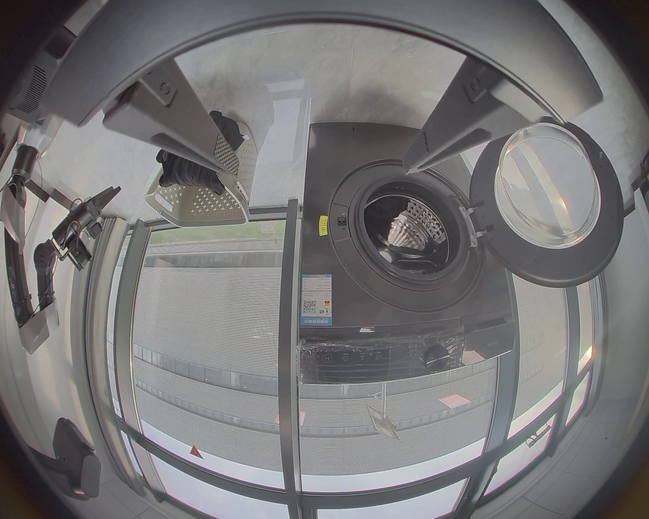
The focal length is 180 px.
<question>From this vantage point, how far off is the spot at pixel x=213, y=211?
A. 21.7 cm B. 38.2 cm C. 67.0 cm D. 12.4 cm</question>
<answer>C.</answer>
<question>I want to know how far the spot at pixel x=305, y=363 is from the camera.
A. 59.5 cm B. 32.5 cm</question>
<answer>B.</answer>
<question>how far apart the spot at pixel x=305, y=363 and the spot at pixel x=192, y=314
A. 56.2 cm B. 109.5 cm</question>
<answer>B.</answer>
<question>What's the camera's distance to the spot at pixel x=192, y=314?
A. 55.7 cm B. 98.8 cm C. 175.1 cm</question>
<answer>B.</answer>
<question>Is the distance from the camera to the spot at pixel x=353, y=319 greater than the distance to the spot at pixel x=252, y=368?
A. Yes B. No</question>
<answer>B.</answer>
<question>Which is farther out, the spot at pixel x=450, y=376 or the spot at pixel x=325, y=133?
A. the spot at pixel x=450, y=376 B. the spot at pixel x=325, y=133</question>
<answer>A.</answer>
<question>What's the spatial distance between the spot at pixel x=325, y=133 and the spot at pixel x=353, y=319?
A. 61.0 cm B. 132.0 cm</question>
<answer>A.</answer>
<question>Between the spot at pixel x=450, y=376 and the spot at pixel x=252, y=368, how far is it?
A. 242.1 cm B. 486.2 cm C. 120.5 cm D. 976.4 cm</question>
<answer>C.</answer>
